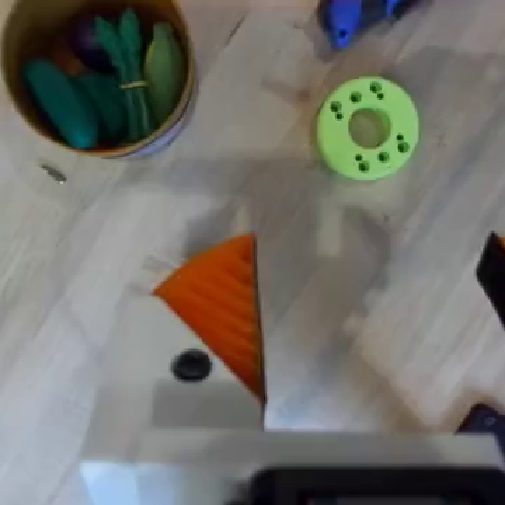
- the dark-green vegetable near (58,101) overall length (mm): 78
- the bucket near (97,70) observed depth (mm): 432
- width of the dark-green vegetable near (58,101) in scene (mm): 29
